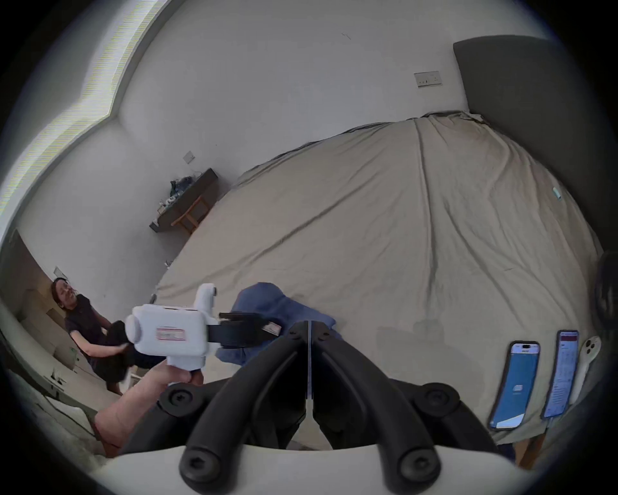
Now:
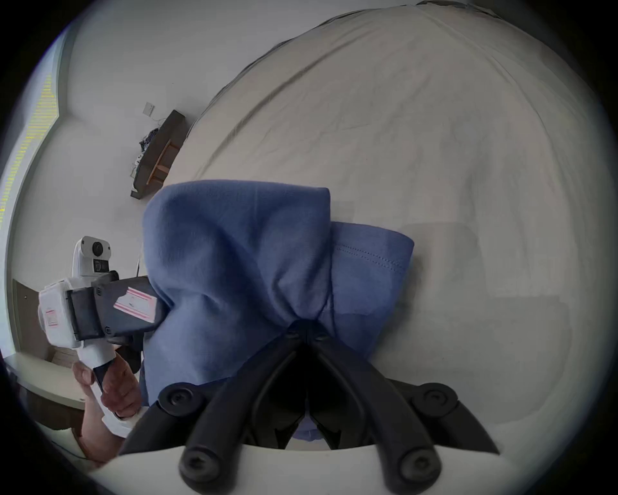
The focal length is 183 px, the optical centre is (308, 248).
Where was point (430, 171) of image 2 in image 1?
[368, 300]
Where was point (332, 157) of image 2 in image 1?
[336, 287]
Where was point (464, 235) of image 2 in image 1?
[374, 321]
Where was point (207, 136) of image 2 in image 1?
[250, 222]
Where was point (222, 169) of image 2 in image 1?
[274, 267]
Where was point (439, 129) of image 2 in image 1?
[378, 281]
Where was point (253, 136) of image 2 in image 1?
[296, 253]
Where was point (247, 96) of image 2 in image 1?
[286, 206]
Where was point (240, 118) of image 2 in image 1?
[283, 229]
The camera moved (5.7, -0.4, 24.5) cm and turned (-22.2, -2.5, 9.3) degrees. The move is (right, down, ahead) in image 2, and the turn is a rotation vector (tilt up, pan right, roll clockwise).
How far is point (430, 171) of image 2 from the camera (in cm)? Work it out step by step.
Match in image 1: (368, 300)
Lens distortion: too large to triangulate
Depth by eye ≈ 9.5 cm
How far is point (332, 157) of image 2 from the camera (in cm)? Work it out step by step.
Match in image 1: (336, 287)
Lens distortion: too large to triangulate
Depth by eye ≈ 14.1 cm
